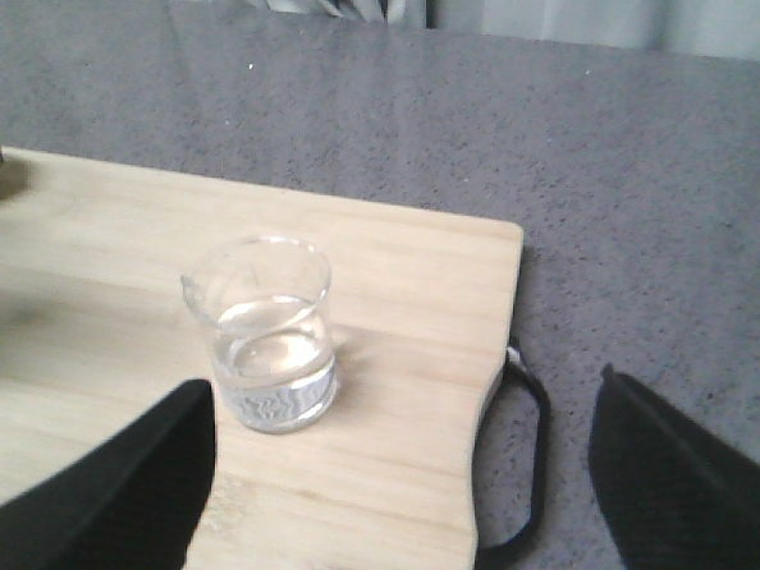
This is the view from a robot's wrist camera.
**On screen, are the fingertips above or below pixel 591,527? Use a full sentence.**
The fingertips appear above pixel 591,527 in the photo.

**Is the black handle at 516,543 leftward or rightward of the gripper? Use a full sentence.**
In the photo, the black handle at 516,543 is found to the right of the gripper.

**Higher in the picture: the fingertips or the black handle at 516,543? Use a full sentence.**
The fingertips are higher in the picture.

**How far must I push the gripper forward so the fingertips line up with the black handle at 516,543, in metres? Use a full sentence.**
In the gripper's forward direction, the gap from the tips to the black handle at 516,543 measures 0.062 m.

